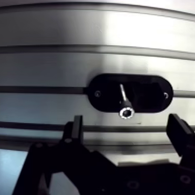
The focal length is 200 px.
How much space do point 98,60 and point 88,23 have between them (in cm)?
4.5

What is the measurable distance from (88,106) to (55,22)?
0.108m

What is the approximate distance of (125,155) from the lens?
0.836ft

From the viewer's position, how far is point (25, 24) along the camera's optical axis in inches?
8.26

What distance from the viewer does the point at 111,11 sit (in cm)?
21.0

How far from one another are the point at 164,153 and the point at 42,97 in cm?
17.9

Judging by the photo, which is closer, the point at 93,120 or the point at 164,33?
the point at 164,33

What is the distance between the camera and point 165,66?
0.232 meters

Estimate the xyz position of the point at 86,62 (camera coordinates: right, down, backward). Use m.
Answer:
(-0.012, -0.040, -0.227)

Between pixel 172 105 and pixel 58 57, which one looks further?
pixel 172 105

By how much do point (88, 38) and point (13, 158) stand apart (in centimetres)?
18.8

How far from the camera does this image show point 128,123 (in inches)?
9.93

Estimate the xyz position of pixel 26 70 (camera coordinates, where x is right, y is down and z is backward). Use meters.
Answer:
(-0.084, -0.032, -0.227)

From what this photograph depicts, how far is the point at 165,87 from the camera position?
0.756ft

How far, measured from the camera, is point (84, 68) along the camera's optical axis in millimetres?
229

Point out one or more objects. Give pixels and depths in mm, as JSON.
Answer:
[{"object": "slim silver bolt", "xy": [125, 106], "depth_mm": 190}, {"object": "black oblong block", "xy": [153, 94], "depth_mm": 226}, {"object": "slotted aluminium table", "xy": [79, 31], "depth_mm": 215}]

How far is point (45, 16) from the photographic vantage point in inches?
8.21
